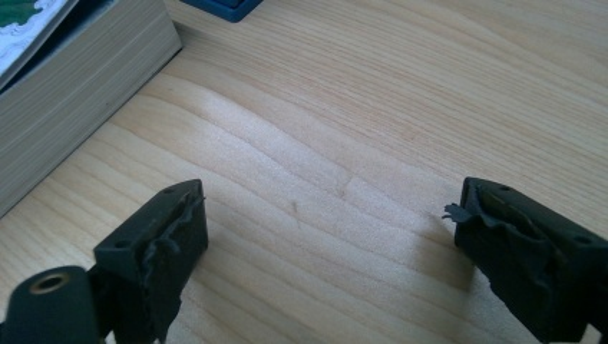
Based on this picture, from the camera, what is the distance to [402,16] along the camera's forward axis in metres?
0.165

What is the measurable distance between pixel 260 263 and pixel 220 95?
77mm

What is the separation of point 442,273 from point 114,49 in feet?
0.483

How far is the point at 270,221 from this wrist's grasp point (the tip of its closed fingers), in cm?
2.4

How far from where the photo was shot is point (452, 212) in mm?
105

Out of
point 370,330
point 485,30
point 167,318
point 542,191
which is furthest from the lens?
point 485,30

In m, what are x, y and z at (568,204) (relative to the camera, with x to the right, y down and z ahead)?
(0.099, 0.012, 0.115)

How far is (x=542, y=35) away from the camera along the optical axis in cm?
15.8

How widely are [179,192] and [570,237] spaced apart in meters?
0.086

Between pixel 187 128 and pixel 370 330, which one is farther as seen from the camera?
pixel 187 128

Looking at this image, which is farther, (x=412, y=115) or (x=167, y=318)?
(x=412, y=115)

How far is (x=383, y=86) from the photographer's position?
0.142m

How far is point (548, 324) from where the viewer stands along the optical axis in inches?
2.47

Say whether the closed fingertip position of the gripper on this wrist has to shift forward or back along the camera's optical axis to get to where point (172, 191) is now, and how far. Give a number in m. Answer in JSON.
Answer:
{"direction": "back", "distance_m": 0.032}

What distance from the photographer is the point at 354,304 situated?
10.0cm

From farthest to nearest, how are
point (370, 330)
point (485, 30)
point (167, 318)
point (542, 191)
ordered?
point (485, 30)
point (542, 191)
point (370, 330)
point (167, 318)

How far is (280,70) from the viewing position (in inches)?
5.77

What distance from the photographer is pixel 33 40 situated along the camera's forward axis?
9.7 cm

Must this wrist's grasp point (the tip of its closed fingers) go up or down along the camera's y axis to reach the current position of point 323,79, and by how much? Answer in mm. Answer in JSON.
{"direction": "up", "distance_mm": 49}

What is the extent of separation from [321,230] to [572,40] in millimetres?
161

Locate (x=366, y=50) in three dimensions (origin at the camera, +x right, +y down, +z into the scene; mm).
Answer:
(31, -59, 153)

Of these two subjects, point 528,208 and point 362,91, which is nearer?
point 528,208

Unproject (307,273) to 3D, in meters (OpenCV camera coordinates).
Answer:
(0.001, 0.034, 0.105)

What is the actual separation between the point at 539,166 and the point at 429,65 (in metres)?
0.065

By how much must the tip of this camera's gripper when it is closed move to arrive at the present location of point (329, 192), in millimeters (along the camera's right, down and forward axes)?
(1, 1, 5)

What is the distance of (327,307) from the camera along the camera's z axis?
100 millimetres

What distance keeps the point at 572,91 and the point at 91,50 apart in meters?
0.202
